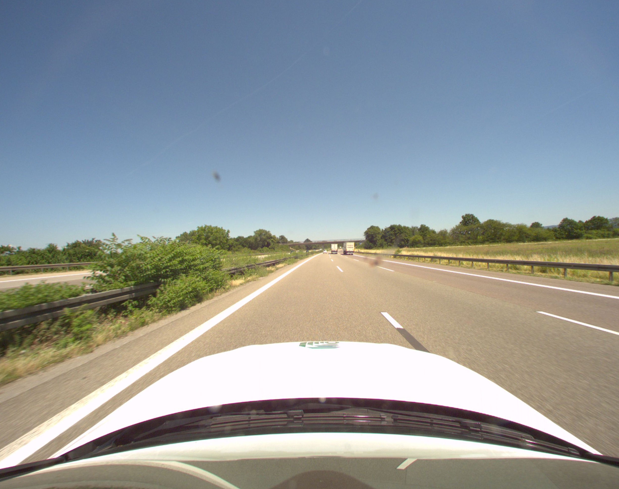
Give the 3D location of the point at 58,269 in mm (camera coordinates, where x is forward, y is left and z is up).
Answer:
(24132, 23962, -2375)

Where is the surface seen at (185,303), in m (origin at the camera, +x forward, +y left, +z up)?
(7.00, 3.48, -1.64)

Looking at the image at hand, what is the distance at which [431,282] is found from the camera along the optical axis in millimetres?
11296

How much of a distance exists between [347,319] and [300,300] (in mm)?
2375

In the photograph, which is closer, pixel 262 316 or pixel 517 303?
pixel 262 316

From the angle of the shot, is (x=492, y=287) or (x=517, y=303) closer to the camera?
(x=517, y=303)

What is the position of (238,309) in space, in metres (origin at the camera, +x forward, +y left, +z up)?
(6.46, 1.84, -1.69)

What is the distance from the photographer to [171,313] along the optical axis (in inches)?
252

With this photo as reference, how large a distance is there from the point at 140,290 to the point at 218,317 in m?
1.91

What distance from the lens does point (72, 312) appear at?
4836 mm

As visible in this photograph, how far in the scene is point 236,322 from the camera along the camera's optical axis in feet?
17.4

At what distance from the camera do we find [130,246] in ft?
22.6

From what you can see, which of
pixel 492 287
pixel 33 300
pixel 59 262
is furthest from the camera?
pixel 59 262

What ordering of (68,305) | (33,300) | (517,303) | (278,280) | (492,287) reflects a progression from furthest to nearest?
(278,280), (492,287), (517,303), (68,305), (33,300)

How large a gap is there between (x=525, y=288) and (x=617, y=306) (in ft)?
11.0

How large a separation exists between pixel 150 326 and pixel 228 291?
4.46 meters

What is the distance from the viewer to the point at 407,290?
9237mm

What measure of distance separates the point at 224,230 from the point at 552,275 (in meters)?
61.8

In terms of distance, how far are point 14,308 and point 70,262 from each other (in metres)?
30.2

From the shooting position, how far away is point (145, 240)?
7.64 m

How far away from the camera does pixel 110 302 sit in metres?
5.67

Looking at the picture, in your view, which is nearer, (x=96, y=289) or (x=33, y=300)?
(x=33, y=300)

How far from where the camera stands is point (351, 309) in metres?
6.30
